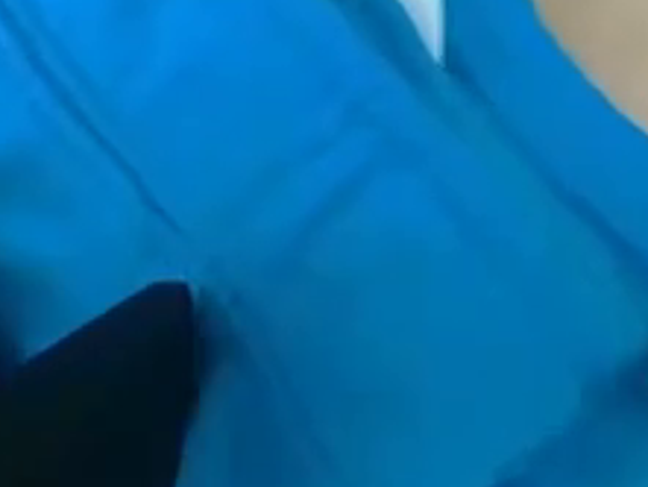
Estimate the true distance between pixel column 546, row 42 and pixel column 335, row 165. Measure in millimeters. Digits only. 55
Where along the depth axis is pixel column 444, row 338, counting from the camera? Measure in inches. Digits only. 4.3
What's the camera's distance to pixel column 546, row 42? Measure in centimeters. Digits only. 14.8
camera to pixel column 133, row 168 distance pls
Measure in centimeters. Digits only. 11.3
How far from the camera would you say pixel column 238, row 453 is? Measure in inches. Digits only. 4.4
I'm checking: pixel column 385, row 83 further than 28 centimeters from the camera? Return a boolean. false
